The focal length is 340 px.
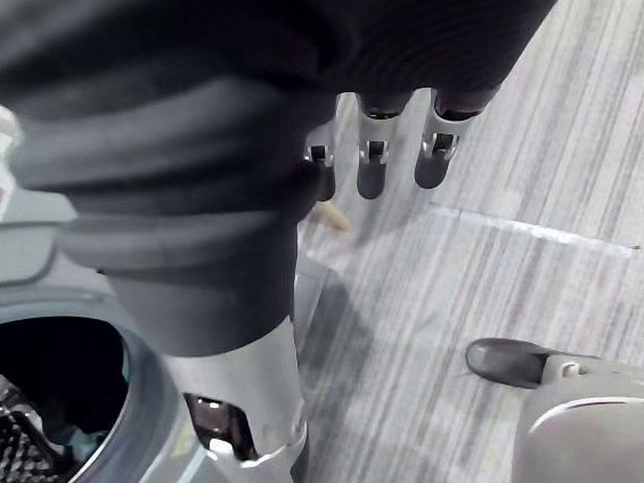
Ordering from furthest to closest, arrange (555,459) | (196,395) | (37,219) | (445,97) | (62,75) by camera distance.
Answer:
(37,219), (555,459), (445,97), (196,395), (62,75)

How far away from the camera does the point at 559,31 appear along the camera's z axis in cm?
63.4

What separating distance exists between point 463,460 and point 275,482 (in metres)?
0.60

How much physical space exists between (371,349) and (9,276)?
527mm

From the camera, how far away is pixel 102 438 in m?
0.48

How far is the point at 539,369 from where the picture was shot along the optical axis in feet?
1.65

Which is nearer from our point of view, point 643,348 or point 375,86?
point 375,86

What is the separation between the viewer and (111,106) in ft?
0.14

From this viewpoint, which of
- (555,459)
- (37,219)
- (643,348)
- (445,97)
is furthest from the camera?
(643,348)

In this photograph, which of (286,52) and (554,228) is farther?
(554,228)

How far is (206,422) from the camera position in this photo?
61 mm

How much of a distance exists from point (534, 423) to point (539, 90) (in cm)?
61.5

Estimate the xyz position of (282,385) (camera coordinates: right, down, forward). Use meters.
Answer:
(-0.008, 0.027, 0.065)

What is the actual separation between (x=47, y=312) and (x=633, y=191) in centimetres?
75.5

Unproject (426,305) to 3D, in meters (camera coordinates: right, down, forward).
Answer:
(0.186, 0.115, 0.618)

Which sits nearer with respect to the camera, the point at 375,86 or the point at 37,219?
the point at 375,86

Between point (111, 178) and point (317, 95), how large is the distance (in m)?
0.03

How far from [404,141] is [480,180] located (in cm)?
17.1

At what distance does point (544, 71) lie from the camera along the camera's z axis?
0.63 meters

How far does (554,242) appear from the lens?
0.56 metres

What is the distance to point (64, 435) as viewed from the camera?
1.647 ft

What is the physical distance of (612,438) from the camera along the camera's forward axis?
0.554 feet

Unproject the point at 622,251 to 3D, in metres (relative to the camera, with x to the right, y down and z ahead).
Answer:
(0.449, 0.015, 0.519)
